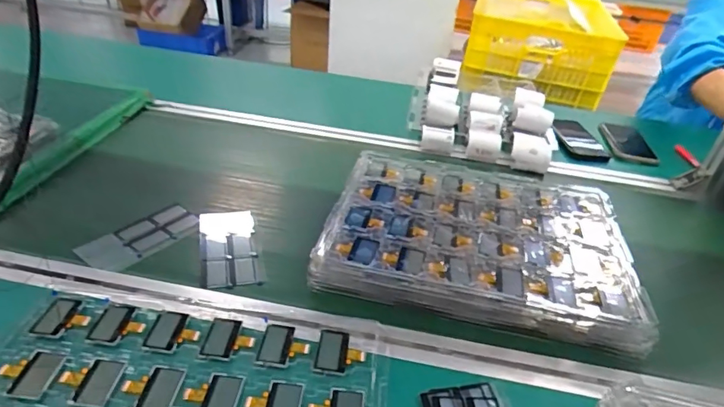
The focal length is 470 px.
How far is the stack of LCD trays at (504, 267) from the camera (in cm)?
61.4
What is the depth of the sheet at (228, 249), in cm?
59.7
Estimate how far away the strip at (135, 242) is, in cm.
60.7
